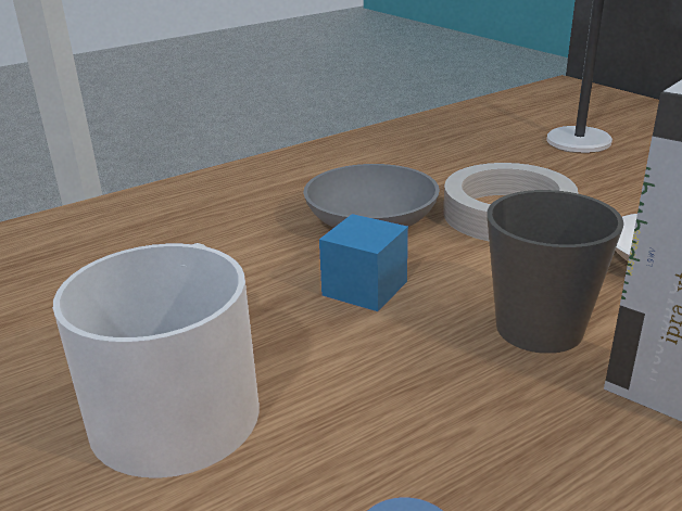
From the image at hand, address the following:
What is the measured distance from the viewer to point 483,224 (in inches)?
21.81

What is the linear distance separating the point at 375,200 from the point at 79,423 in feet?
1.033

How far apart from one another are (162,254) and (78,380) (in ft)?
0.274

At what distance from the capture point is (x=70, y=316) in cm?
36.1

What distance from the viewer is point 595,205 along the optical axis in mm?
435

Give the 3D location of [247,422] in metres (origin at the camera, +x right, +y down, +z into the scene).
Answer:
(-0.048, 0.085, 0.373)

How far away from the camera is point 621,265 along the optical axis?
52.1 centimetres

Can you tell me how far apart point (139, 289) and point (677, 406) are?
288 mm

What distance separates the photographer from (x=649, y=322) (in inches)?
14.49

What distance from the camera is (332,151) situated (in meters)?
0.736

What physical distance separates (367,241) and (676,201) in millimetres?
191

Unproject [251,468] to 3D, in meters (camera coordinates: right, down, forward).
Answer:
(-0.044, 0.104, 0.357)

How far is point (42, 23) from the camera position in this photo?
1.598 m

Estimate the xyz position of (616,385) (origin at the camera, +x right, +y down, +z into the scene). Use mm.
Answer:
(148, 70, 395)

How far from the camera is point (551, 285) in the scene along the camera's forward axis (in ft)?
1.321

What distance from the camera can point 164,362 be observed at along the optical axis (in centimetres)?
32.3
